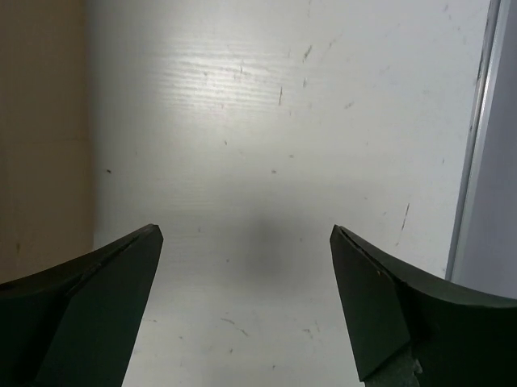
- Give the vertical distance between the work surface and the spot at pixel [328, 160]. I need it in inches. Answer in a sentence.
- It's 0.0 in up.
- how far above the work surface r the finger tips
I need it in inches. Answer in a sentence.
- I'd estimate 6.1 in.
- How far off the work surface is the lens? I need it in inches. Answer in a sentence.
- The camera is at 11.7 in.
